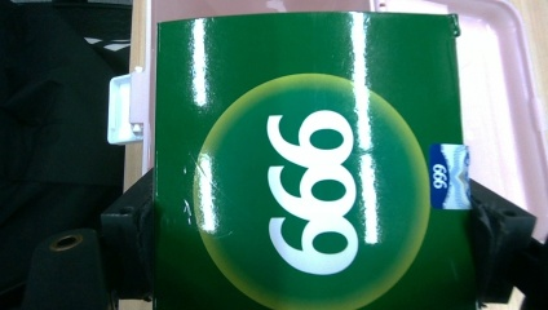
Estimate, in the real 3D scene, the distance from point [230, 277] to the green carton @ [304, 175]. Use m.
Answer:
About 0.029 metres.
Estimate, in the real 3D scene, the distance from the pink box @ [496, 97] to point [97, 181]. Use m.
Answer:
About 0.394 metres.
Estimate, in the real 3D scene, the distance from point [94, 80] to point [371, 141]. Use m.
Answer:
About 0.311 metres.
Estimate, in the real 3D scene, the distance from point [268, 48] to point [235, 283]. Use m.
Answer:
About 0.057 metres.
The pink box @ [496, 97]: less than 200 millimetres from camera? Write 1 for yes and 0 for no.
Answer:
0
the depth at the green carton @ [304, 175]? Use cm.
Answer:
About 6.6 centimetres.
